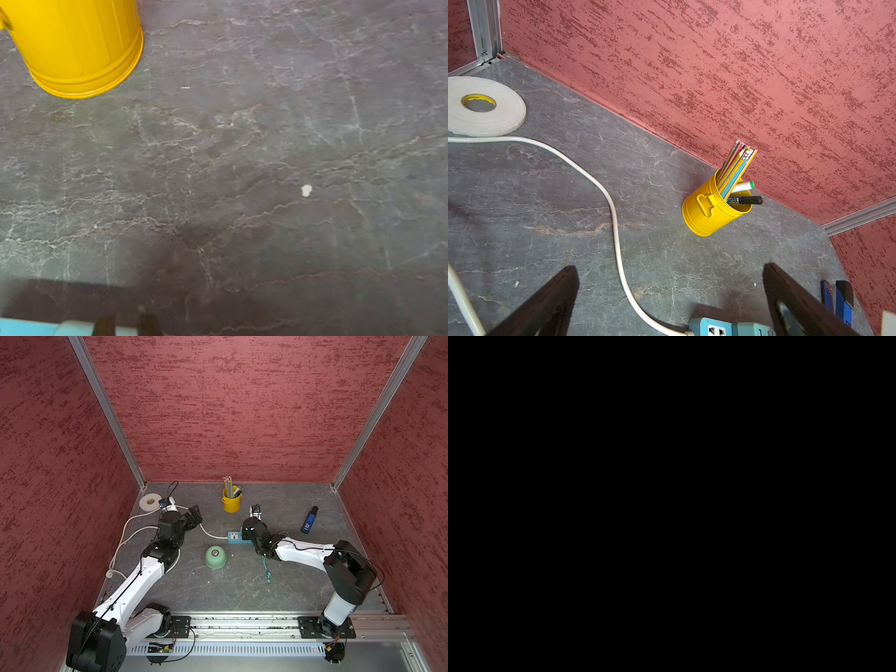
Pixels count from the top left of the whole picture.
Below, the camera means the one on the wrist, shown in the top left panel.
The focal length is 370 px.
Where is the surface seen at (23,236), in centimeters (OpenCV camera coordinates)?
(-12.0, 3.9, 20.7)

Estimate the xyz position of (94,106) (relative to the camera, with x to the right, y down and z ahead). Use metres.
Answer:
(-0.091, -0.040, 0.248)

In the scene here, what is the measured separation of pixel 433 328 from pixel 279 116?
12.4 centimetres

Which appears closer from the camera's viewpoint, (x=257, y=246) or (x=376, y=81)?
(x=257, y=246)

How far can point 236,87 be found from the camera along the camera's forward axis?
0.262 m

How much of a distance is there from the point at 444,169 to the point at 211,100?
0.135m

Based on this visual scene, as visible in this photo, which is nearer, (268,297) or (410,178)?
(268,297)

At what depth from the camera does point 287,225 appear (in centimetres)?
22.7

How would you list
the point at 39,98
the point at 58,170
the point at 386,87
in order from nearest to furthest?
the point at 58,170 → the point at 39,98 → the point at 386,87

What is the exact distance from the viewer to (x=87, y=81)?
0.237m

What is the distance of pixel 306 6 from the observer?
295 mm

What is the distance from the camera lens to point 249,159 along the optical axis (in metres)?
0.241

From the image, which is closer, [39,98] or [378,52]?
[39,98]

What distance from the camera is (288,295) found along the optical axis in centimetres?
21.2

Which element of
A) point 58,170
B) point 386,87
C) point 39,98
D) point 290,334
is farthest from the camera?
point 386,87

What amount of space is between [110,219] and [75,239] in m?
0.024

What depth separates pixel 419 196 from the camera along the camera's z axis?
0.789ft

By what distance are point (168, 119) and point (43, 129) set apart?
0.087 metres

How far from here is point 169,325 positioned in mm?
199

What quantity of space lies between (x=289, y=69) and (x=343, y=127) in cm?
5.1

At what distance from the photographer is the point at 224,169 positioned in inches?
9.33

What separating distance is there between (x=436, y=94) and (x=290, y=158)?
101 mm

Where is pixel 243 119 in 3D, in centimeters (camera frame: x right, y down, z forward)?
(1.0, -3.0, 25.2)
